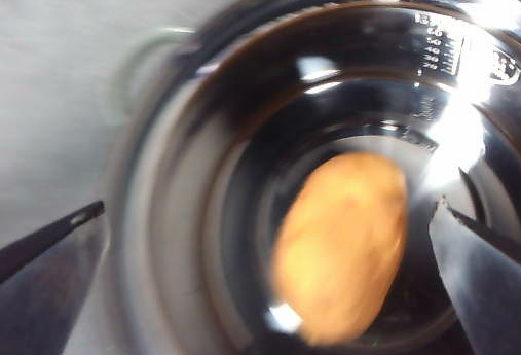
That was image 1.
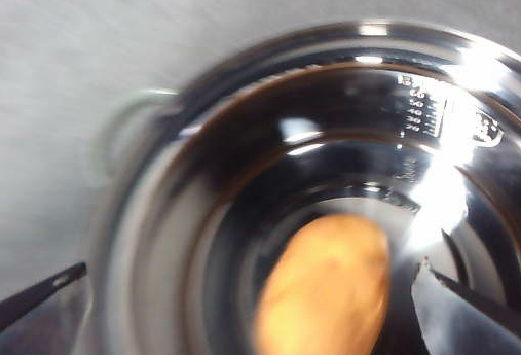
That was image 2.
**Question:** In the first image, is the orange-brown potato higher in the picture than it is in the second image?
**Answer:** Yes.

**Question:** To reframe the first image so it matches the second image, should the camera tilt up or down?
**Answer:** Up.

